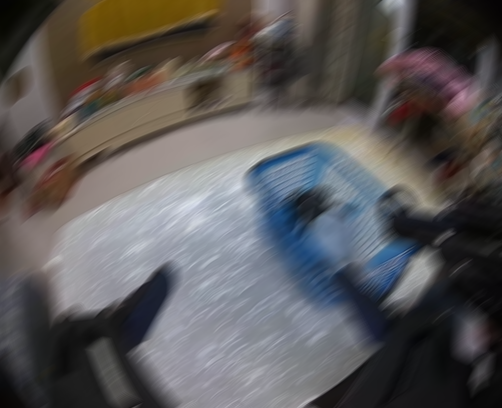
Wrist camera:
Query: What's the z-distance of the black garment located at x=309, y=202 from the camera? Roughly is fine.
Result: 29 centimetres
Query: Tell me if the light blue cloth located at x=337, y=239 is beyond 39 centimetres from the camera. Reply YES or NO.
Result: NO
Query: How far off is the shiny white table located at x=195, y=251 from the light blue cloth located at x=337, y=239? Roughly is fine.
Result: 26 centimetres
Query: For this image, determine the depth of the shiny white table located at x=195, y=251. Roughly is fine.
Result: 35 centimetres
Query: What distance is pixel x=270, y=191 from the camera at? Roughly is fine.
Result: 35 centimetres
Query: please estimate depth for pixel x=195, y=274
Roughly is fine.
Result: 33 centimetres
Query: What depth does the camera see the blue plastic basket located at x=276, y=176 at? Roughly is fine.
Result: 34 centimetres
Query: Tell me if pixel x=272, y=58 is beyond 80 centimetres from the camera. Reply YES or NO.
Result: YES
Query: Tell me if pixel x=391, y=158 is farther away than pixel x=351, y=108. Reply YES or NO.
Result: NO
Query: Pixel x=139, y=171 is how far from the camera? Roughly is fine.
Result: 112 centimetres
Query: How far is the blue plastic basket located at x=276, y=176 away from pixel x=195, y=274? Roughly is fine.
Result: 23 centimetres
